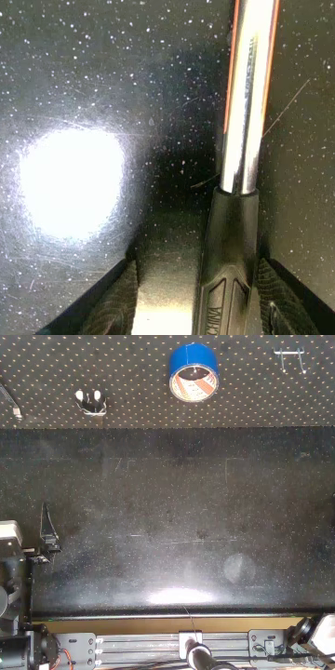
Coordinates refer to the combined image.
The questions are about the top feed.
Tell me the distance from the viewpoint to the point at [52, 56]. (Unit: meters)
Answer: Approximately 0.086 meters.
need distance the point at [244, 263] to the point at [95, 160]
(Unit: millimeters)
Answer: Approximately 52 millimeters.
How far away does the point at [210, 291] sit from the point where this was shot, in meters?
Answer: Approximately 0.086 meters.
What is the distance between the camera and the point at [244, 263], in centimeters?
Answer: Approximately 8.3 centimeters.
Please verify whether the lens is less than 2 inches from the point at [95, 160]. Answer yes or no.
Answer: No.
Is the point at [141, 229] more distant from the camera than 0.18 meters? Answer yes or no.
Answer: No.
